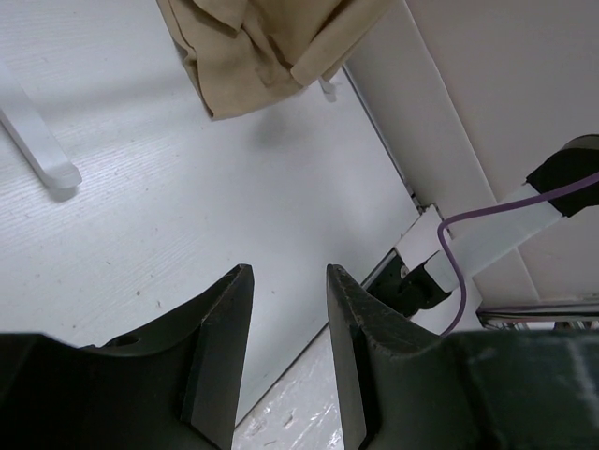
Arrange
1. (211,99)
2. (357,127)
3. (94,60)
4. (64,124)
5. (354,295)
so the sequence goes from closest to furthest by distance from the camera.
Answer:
(354,295) → (64,124) → (94,60) → (211,99) → (357,127)

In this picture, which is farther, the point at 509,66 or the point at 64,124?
the point at 509,66

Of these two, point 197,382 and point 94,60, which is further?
point 94,60

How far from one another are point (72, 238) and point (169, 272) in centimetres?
11.2

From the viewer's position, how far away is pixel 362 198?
2.314 ft

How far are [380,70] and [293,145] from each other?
0.292 meters

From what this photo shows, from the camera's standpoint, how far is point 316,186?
0.637 metres

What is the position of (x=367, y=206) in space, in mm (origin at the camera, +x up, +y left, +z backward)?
(45, -126, -708)

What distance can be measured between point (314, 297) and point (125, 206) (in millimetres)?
303

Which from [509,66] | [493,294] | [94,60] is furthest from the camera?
[493,294]

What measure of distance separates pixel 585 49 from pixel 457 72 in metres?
0.189

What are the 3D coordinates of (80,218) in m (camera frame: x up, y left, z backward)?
(0.013, 0.246, -0.402)

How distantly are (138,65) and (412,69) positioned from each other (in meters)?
0.506

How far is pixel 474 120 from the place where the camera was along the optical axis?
699 millimetres

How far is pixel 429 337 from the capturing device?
0.245 feet

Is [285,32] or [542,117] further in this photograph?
[542,117]

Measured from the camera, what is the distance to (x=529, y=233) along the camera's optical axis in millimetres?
434

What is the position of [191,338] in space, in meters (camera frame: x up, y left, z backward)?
(-0.022, 0.023, -0.075)

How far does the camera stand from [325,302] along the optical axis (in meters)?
0.593

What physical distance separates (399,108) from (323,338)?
503 mm

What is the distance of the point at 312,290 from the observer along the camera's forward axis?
58.2cm

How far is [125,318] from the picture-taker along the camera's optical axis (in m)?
0.410

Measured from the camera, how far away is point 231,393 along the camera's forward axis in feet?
0.350
